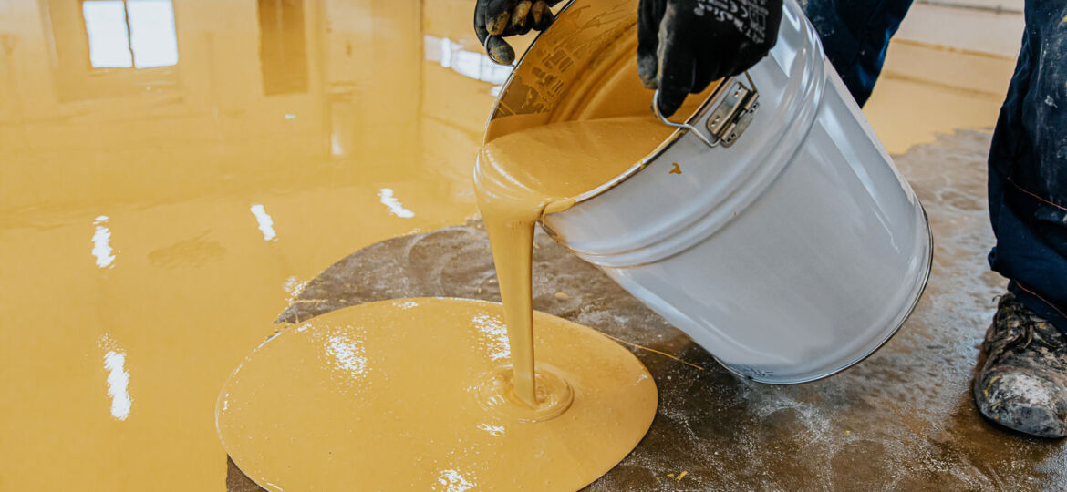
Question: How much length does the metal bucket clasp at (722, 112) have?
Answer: roughly 10.0 cm

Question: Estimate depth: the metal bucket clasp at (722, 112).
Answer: roughly 109.7 cm

